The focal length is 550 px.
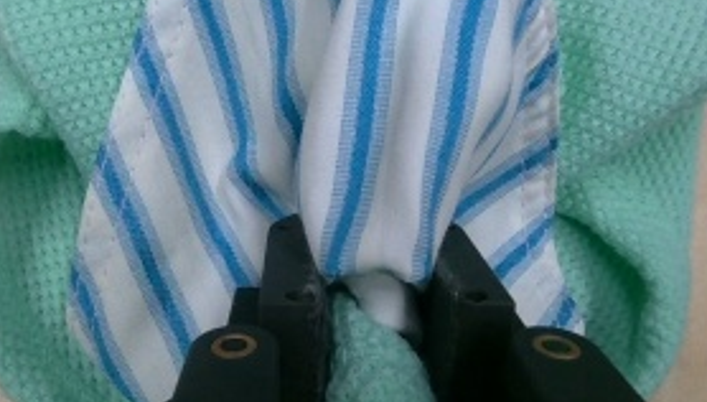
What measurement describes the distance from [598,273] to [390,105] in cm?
4.8

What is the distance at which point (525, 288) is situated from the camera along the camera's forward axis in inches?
3.77

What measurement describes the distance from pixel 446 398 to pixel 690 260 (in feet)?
0.24

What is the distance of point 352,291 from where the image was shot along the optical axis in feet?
0.30

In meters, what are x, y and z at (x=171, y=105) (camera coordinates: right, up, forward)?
(-0.031, 0.016, 0.093)

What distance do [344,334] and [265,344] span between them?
19 mm

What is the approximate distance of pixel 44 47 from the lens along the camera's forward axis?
0.09 m

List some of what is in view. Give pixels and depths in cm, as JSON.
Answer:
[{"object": "striped cloth", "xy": [347, 82], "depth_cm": 8.3}]

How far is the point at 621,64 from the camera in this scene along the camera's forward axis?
106mm

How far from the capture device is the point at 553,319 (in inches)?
3.76

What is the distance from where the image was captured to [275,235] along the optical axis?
0.09 metres

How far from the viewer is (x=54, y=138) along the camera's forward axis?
90 mm

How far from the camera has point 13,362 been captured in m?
0.08

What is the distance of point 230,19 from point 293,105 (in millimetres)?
18

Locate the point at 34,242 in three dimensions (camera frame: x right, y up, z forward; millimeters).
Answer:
(-53, -7, 86)

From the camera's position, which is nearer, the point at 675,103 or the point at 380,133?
the point at 380,133

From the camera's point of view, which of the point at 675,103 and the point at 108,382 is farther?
the point at 675,103
